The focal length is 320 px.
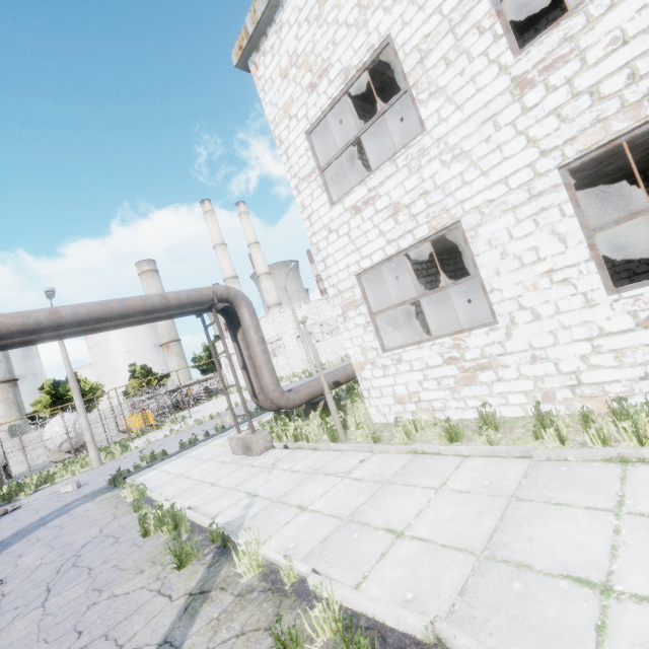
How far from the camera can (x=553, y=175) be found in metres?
5.09

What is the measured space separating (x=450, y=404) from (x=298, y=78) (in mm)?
8808

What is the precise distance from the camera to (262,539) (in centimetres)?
448

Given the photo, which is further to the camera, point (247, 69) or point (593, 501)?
point (247, 69)

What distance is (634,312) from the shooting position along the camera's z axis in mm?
4750

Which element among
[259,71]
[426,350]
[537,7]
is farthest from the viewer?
[537,7]

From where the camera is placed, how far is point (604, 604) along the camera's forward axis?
95.5 inches

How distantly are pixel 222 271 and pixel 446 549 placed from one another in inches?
2250

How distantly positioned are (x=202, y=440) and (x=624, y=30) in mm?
17159

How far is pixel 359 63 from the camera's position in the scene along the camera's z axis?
7.01m

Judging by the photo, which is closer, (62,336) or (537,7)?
(62,336)

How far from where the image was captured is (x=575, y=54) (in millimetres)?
4629

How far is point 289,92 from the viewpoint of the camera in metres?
8.60

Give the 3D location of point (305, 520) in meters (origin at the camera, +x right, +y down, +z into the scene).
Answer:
(-0.29, 3.07, 5.07)

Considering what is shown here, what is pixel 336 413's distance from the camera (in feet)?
26.9

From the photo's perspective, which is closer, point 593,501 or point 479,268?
point 593,501

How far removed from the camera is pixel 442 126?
6.08 m

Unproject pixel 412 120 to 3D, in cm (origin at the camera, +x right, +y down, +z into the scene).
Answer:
(398, -928, 1473)

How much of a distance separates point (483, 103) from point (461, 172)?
1.08m

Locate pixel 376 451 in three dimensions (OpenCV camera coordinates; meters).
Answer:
(1.08, 2.62, 6.69)

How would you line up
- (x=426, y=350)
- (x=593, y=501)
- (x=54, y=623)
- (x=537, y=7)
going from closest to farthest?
(x=593, y=501), (x=54, y=623), (x=426, y=350), (x=537, y=7)

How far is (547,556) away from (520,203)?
5.01 meters

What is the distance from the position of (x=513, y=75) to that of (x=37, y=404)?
53637 millimetres
